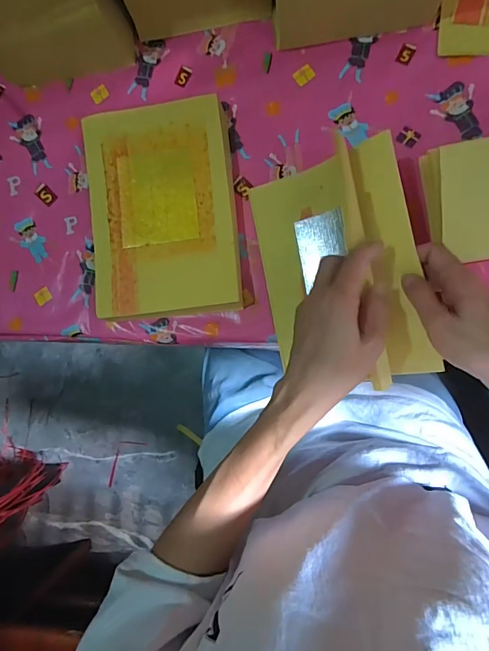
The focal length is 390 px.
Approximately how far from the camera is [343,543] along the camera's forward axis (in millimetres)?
262

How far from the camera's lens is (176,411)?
1233 millimetres

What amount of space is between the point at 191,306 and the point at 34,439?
114.0 cm

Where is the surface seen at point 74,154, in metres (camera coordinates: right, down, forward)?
(-0.206, -0.207, 0.474)

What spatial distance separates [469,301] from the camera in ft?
1.005

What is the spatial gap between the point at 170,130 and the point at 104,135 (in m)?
0.078

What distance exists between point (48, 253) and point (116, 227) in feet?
0.339

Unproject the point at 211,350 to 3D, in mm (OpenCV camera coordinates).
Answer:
(-57, 43, 667)

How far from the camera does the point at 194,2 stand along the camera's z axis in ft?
1.411

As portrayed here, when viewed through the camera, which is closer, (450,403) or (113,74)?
(113,74)

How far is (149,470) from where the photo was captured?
1232 mm

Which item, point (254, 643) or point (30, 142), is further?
point (30, 142)

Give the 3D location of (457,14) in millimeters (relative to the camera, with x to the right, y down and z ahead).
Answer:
(221, -324, 407)

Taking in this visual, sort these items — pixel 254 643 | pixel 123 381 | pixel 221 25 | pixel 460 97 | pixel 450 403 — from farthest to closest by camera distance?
pixel 123 381 > pixel 450 403 > pixel 221 25 > pixel 460 97 > pixel 254 643

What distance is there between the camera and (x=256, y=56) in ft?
1.460

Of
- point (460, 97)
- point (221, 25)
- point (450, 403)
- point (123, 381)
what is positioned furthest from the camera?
point (123, 381)

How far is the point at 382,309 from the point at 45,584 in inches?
55.76

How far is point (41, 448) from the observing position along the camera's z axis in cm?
127.8

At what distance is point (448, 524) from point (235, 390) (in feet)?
1.211

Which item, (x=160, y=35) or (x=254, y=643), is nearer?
(x=254, y=643)

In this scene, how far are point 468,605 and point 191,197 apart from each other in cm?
40.3

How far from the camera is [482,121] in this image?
402 mm

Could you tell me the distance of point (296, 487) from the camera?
0.441 m
